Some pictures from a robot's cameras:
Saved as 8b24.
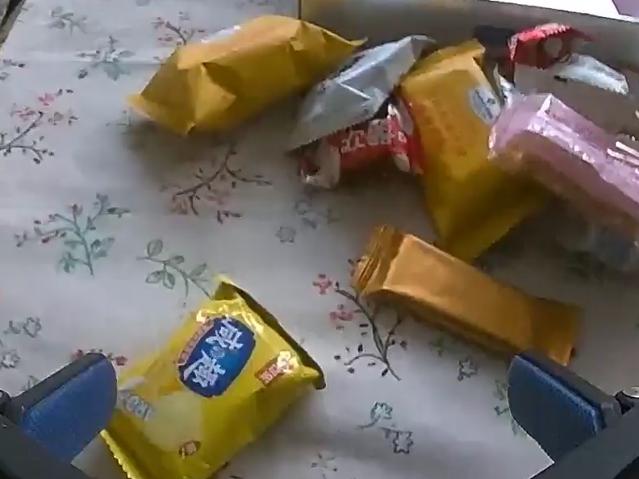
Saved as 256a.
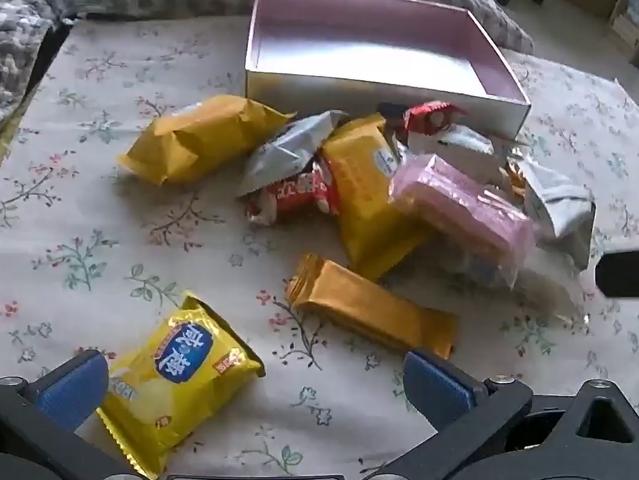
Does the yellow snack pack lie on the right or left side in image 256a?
left
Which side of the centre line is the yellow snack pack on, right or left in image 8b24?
left
